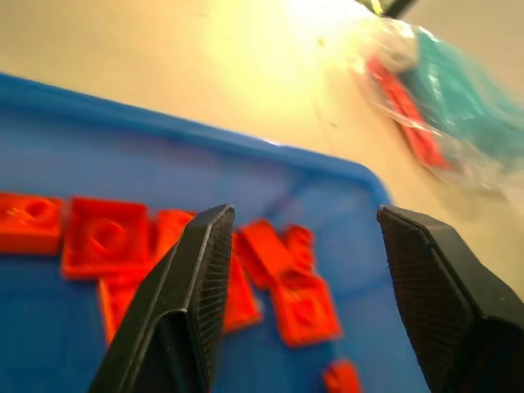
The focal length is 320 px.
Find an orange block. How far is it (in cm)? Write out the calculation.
Position in the image: (29, 217)
Opposite edges: (28, 254), (32, 196)
Apparent span = sqrt((32 - 28)^2 + (254 - 196)^2) = 58 px
True span: about 2.3 cm
Depth = focal length * true span / apparent span = 320 * 2.3 / 58 = 12.7 cm
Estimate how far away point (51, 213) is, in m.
0.121
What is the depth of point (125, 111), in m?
0.132
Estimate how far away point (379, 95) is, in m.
0.380
